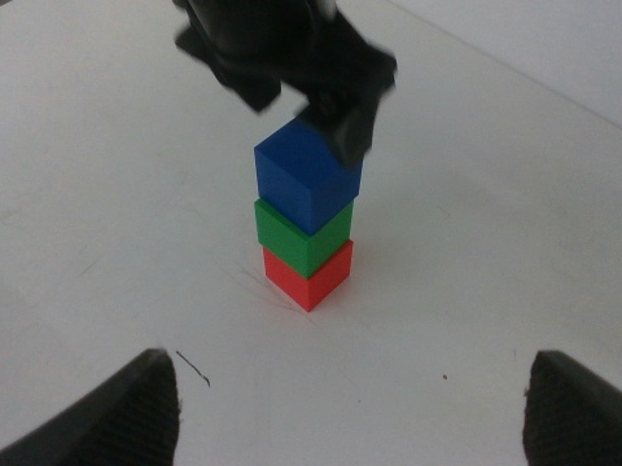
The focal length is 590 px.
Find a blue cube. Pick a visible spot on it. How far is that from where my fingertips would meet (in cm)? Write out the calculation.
Where the fingertips would meet: at (356, 387), depth ≈ 11.9 cm
Blue cube: at (307, 185), depth ≈ 35.4 cm
Forward = object depth − fingertip depth = 35.4 − 11.9 = 23.5 cm
Right of the fingertips ≈ -1.7 cm
Down from the fingertips ≈ -5.9 cm
Straight-line distance = √(forward² + right² + down²) = √(23.5² + (-1.7)² + (-5.9)²) = 24.3 cm
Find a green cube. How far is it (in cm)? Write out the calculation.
Position in the image: (302, 250)
Edge pixels: (258, 238), (346, 240)
Apparent span = √((346 − 258)² + (240 − 238)²) = 88 px
Actual span ≈ 6.6 cm
Depth = focal length × actual span / apparent span = 590 × 6.6 / 88 = 44.2 cm
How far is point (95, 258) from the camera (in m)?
0.49
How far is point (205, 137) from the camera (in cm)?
56.2
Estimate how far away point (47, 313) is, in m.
0.46
